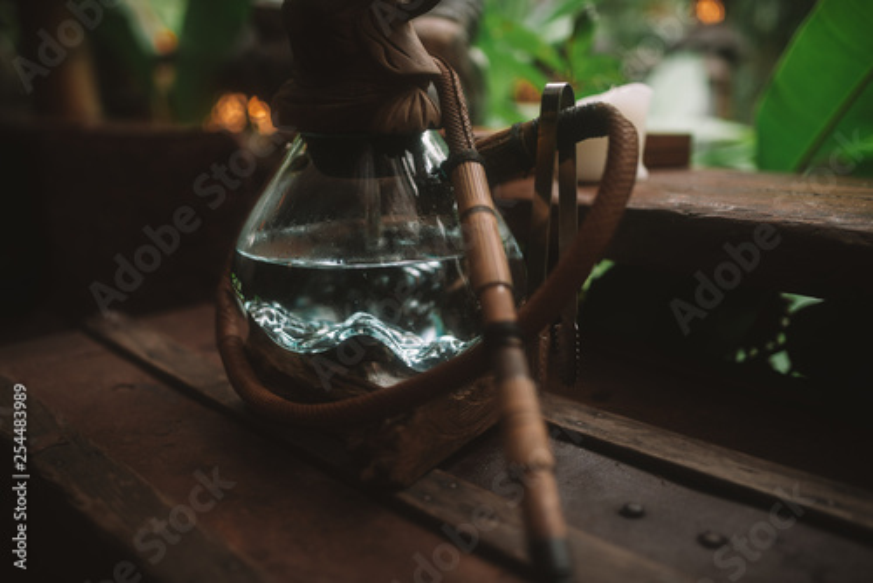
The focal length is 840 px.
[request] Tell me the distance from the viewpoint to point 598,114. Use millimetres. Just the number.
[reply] 512
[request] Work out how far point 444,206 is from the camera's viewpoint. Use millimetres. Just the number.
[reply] 566
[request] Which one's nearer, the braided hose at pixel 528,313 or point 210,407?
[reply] braided hose at pixel 528,313
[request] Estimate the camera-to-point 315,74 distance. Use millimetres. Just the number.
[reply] 533
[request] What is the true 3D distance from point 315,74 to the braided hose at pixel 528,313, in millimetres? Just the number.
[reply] 203
